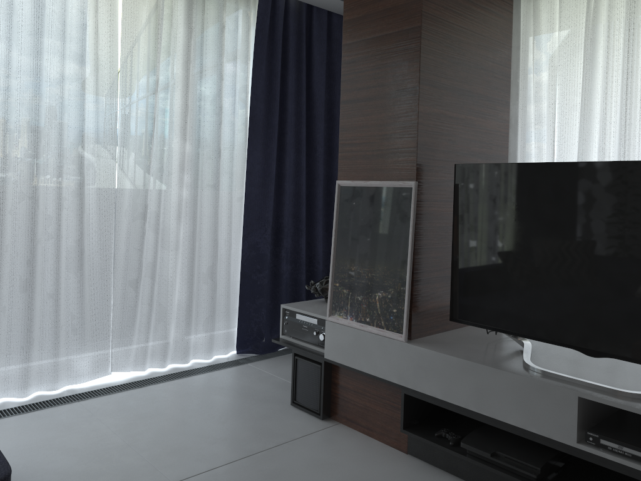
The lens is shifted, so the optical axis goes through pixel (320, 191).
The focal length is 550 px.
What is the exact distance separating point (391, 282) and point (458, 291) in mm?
296

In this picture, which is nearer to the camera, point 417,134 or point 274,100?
point 417,134

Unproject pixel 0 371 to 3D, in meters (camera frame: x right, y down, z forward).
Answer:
(-1.66, 0.93, 2.86)

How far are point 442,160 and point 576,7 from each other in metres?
1.67

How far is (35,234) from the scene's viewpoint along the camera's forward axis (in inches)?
115

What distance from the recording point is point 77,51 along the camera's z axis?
3063 millimetres

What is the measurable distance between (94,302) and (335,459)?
1.67 metres

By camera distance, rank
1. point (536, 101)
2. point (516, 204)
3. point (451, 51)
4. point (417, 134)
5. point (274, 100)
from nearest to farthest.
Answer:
1. point (516, 204)
2. point (417, 134)
3. point (451, 51)
4. point (536, 101)
5. point (274, 100)

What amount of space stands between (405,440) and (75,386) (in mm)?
1898

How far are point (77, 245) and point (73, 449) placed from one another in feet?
3.63

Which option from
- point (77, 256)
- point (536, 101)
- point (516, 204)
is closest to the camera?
point (516, 204)

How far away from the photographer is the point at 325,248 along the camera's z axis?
4417mm

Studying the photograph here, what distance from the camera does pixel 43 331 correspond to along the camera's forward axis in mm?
3015

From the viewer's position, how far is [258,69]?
153 inches

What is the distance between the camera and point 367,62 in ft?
8.80

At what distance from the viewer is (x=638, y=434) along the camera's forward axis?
1.81 m

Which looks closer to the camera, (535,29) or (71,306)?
(71,306)

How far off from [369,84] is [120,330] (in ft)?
6.73

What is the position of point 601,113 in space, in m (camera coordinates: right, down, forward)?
(1.68, -0.47, 3.32)

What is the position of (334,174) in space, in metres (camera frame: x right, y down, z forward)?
(0.11, -0.13, 4.38)

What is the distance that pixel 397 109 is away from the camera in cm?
253

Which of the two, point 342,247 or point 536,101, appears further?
point 536,101

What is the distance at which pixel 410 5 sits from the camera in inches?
98.0
